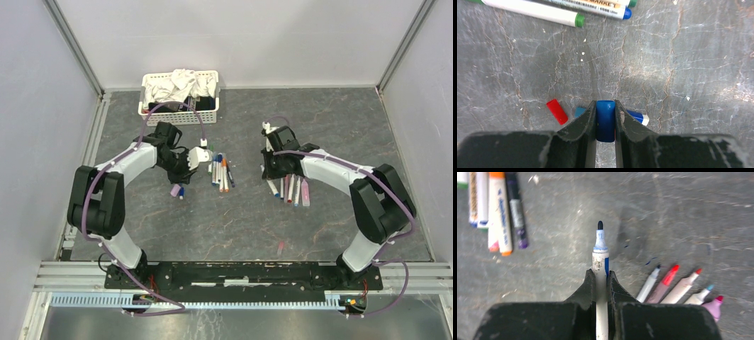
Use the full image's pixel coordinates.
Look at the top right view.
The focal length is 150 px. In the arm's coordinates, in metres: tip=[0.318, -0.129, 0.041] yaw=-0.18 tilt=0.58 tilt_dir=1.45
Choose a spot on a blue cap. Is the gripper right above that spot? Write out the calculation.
Blue cap: at (605, 120)
Spot straight below the gripper: (606, 103)
Error right in the image ~ 0.002 m
Error up in the image ~ 0.001 m
Image right, in the arm's axes = (cos(yaw), sin(yaw)) = (cos(-0.18), sin(-0.18)) = (0.984, -0.179)
Image up, in the arm's axes = (-sin(yaw), cos(yaw)) = (0.179, 0.984)
Move = error right * image right + error up * image up = 0.002 * (0.984, -0.179) + 0.001 * (0.179, 0.984) = (0.002, 0.001) m
Target = tip + move = (0.318, -0.129) + (0.002, 0.001) = (0.320, -0.128) m
Length of the move = sqrt(0.002**2 + 0.001**2) = 0.002 m
Lined up (within 0.02 m)? 0.002 < 0.02, so yes
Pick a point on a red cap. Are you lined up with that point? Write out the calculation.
Red cap: at (557, 111)
Spot straight below the gripper: (606, 103)
Error right in the image ~ -0.057 m
Error up in the image ~ -0.018 m
Image right, in the arm's axes = (cos(yaw), sin(yaw)) = (cos(-0.18), sin(-0.18)) = (0.984, -0.179)
Image up, in the arm's axes = (-sin(yaw), cos(yaw)) = (0.179, 0.984)
Move = error right * image right + error up * image up = -0.057 * (0.984, -0.179) + (-0.018) * (0.179, 0.984) = (-0.059, -0.008) m
Target = tip + move = (0.318, -0.129) + (-0.059, -0.008) = (0.259, -0.137) m
Length of the move = sqrt((-0.059)**2 + (-0.008)**2) = 0.060 m
Lined up (within 0.02 m)? 0.060 >= 0.02, so no
